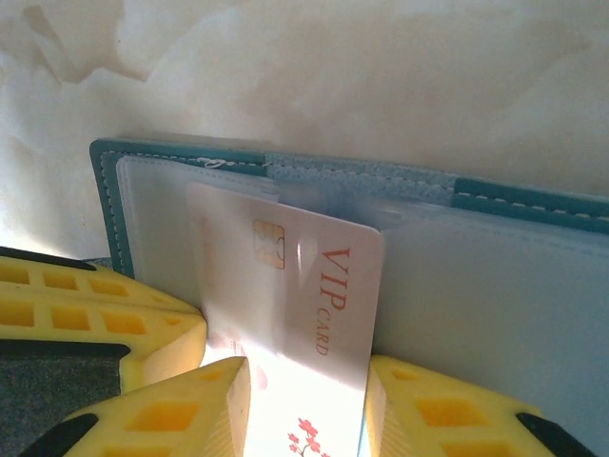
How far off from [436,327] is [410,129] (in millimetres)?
45

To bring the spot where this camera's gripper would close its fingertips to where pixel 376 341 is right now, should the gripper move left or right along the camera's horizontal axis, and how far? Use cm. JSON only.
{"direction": "right", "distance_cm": 1.7}

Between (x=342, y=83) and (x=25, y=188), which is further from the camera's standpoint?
(x=25, y=188)

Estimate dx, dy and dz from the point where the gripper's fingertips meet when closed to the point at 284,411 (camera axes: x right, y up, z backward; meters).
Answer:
(-0.006, -0.016, -0.014)

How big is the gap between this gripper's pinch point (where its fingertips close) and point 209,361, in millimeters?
40

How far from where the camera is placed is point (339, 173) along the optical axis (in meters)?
0.082

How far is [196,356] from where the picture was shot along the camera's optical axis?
110 mm

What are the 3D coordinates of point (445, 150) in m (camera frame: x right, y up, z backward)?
(0.027, 0.016, -0.072)

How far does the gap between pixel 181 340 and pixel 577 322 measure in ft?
0.293

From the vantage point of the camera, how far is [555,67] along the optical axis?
0.060m

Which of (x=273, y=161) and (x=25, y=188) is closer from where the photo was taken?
(x=273, y=161)

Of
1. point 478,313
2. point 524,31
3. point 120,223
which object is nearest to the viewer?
point 524,31

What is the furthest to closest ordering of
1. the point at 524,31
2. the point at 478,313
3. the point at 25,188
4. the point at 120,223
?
the point at 25,188 → the point at 120,223 → the point at 478,313 → the point at 524,31

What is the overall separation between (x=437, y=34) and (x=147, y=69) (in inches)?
2.76

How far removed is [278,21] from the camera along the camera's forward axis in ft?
0.251

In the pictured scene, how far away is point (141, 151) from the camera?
103 millimetres

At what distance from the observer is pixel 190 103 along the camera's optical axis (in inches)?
3.67

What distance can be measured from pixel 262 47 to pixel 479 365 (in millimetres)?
85

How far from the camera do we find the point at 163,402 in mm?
70

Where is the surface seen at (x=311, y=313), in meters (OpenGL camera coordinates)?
(0.002, -0.019, -0.089)

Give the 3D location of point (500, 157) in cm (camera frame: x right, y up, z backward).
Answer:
(3.6, 1.4, -6.9)

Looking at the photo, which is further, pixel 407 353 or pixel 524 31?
pixel 407 353

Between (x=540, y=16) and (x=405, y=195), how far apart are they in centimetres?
3.6

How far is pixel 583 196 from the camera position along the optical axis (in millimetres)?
65

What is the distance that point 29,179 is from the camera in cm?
13.6

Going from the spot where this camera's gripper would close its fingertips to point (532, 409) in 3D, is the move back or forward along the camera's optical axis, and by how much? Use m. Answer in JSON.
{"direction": "back", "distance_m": 0.028}

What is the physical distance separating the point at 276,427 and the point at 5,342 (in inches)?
2.95
